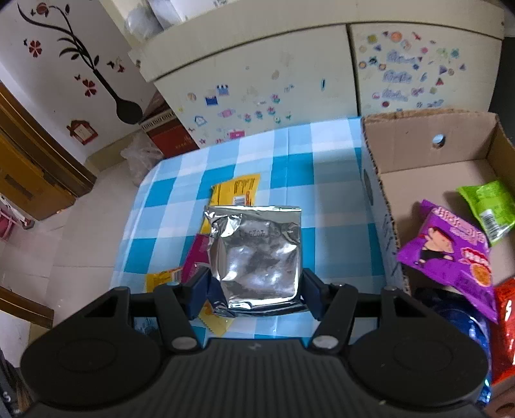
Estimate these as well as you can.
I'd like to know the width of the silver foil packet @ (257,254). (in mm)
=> Approximately 51 millimetres.
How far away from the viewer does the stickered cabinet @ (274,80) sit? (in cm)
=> Approximately 27 centimetres.
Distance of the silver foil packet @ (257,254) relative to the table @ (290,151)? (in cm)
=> Approximately 22 centimetres.
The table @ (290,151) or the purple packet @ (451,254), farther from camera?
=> The table.
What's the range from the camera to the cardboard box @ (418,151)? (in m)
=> Approximately 0.21 metres.
